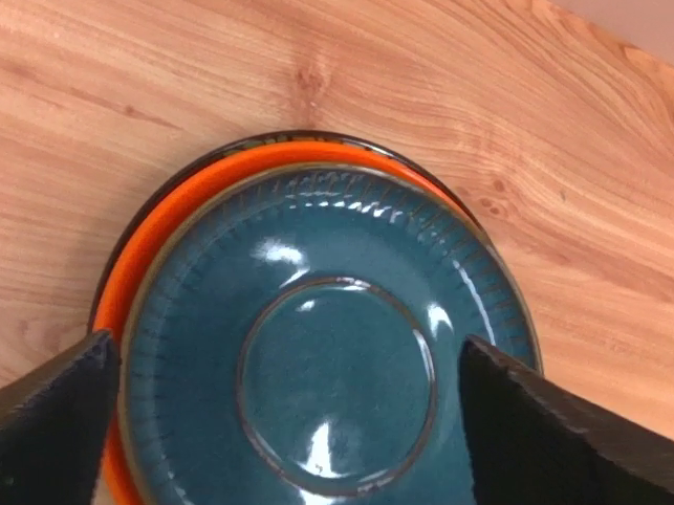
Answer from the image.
<question>Is the gripper pointing at the dark teal-grey plate seen at (325, 282) tightly enough, meaning within 2 cm? (Y/N)</question>
<answer>N</answer>
<question>Is the gripper pointing at the orange plate seen at (232, 169) tightly enough, meaning within 4.2 cm? (Y/N)</question>
<answer>Y</answer>
<question>Along the direction of approach, how far does the orange plate seen at (232, 169) lie ahead of the tips, in cm? Reply in plain English.</question>
<answer>7.8 cm more.</answer>
<question>What is the projected distance from the fingertips to the dark teal-grey plate seen at (325, 282) along the approach direction, in cm? Reply in plain English.</question>
<answer>Around 4.8 cm forward.</answer>
